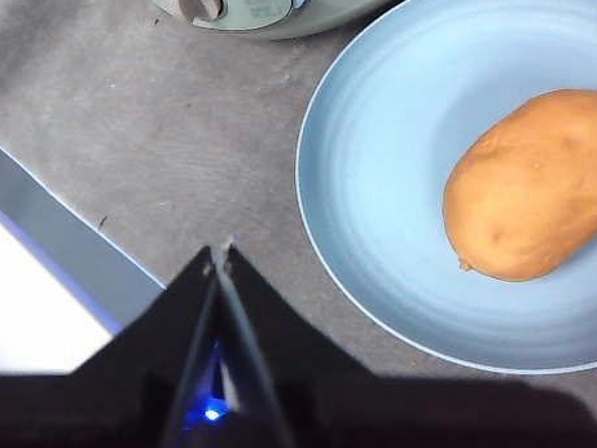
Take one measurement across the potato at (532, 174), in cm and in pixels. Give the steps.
Physical size ≈ 7.6 cm
Opposite edges: (532, 99), (532, 277)
Size in pixels = 277 − 99 = 178 px
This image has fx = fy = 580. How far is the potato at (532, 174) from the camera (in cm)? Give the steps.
Depth = focal length × physical size ÷ size in pixels = 580 × 7.6 ÷ 178 = 24.8 cm
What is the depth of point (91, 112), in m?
0.45
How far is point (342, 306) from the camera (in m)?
0.31
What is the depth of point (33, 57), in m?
0.50
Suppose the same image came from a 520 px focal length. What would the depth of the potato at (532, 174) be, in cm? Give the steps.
Depth = focal length × physical size ÷ size in pixels = 520 × 7.6 ÷ 178 = 22.2 cm
